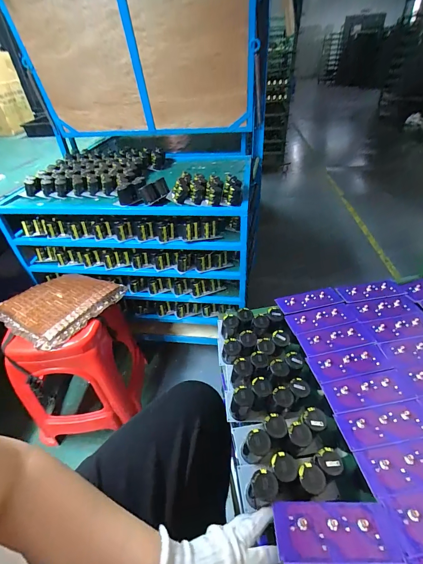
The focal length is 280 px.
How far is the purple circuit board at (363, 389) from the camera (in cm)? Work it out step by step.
Edge pixels: (326, 399), (409, 383)
Real size ≈ 13.8 cm
Apparent size = √((409 - 326)² + (399 - 383)²) = 85 px
Depth = focal length × real size / apparent size = 280 × 13.8 / 85 = 45.5 cm
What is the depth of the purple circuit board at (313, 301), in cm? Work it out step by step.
Edge pixels: (279, 308), (338, 294)
Real size ≈ 13.4 cm
Apparent size = √((338 - 279)² + (308 - 294)²) = 61 px
Depth = focal length × real size / apparent size = 280 × 13.4 / 61 = 61.5 cm
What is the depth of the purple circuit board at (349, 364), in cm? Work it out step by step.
Edge pixels: (311, 371), (384, 355)
Real size ≈ 13.2 cm
Apparent size = √((384 - 311)² + (371 - 355)²) = 75 px
Depth = focal length × real size / apparent size = 280 × 13.2 / 75 = 49.3 cm
